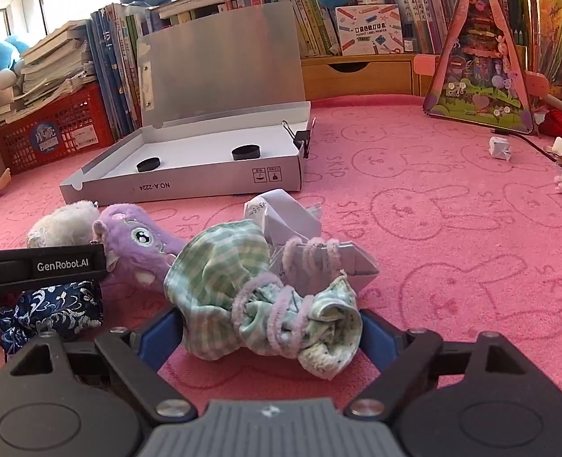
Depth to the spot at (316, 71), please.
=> 56.3 cm.
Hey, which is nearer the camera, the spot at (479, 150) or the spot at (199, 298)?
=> Should be the spot at (199, 298).
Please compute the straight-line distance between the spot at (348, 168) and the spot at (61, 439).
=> It's about 34.1 cm.
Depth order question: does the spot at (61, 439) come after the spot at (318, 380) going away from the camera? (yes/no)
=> No.
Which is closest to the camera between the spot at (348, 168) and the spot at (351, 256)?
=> It looks like the spot at (351, 256) is nearer.
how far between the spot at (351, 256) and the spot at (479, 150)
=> About 31.4 cm.
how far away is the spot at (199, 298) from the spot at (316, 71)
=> Close to 54.2 cm.
